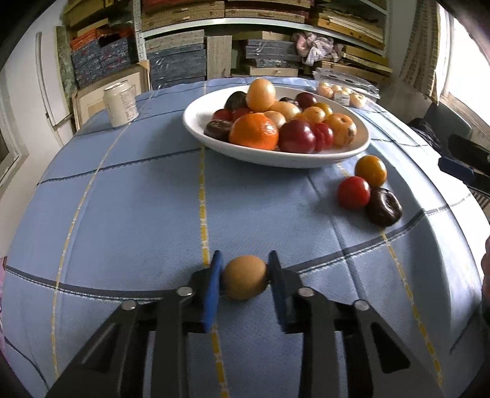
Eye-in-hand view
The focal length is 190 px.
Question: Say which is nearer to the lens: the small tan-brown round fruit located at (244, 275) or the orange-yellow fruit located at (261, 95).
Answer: The small tan-brown round fruit

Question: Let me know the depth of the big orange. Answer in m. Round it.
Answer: 0.15 m

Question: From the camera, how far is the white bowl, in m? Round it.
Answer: 0.24 m

